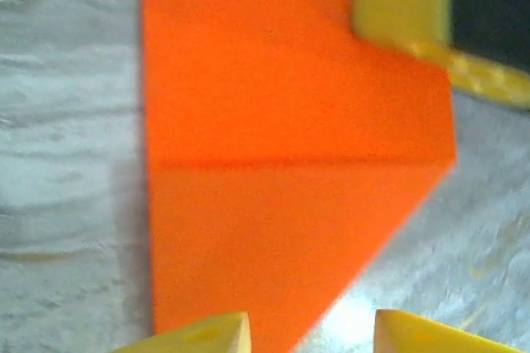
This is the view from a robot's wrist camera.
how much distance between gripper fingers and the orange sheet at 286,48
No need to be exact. 10cm
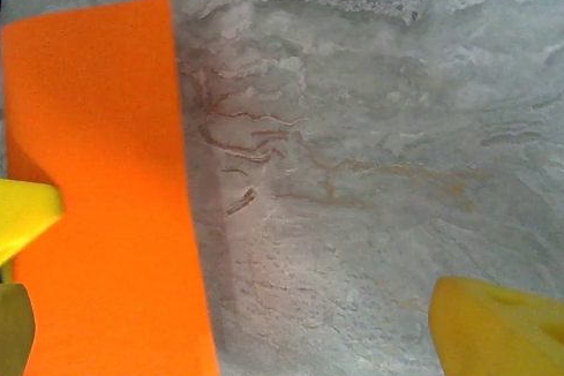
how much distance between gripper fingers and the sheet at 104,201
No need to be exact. 12cm
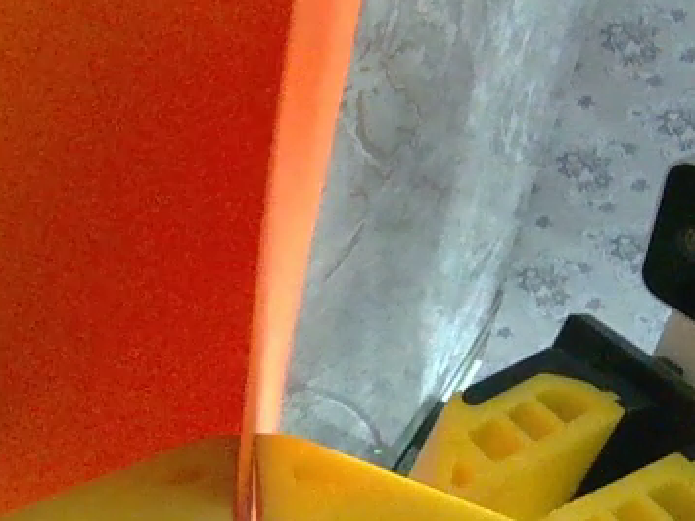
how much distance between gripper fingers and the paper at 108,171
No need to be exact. 4cm
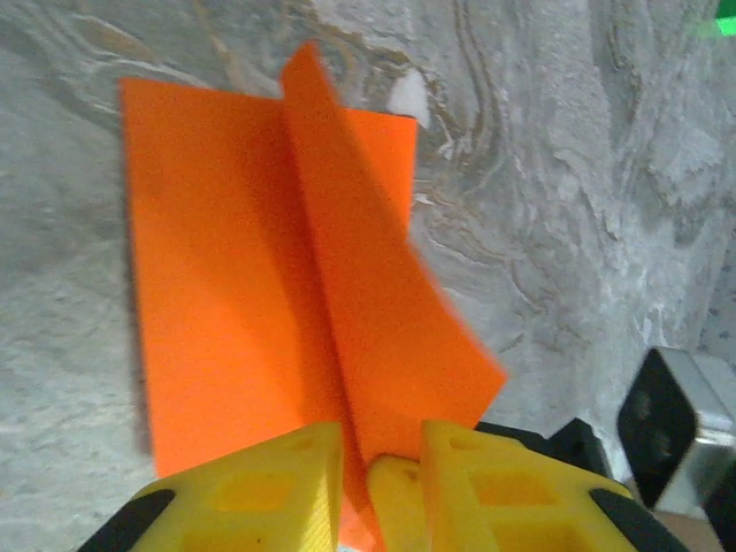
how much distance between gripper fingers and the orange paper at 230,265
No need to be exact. 7cm
